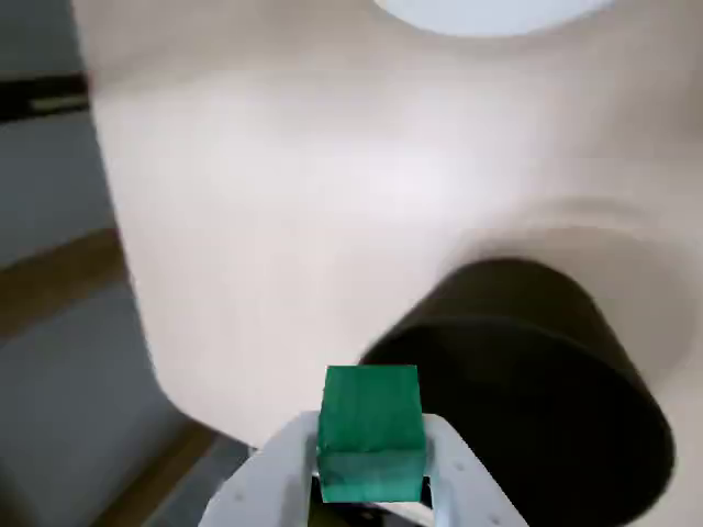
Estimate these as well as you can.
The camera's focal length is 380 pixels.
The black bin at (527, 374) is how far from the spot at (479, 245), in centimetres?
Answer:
9.7 cm
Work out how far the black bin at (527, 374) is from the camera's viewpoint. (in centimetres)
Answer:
25.9 cm
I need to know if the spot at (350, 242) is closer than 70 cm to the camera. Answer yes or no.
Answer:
Yes
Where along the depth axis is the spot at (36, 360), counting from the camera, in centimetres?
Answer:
61.4 cm
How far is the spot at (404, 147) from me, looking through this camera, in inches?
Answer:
9.2 in
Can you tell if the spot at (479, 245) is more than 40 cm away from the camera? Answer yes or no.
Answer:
No
